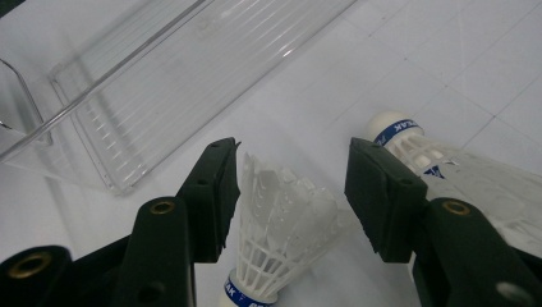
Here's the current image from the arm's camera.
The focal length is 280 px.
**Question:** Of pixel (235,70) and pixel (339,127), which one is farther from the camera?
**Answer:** pixel (235,70)

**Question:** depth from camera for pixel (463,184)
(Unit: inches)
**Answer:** 4.1in

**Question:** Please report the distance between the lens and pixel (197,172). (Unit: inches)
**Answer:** 3.3in

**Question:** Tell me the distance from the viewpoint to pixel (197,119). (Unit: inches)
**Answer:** 7.5in

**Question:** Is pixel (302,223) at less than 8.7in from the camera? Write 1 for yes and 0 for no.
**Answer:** 1

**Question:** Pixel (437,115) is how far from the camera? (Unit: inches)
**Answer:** 6.2in

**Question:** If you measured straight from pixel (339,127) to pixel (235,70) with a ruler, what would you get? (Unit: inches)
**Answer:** 3.4in

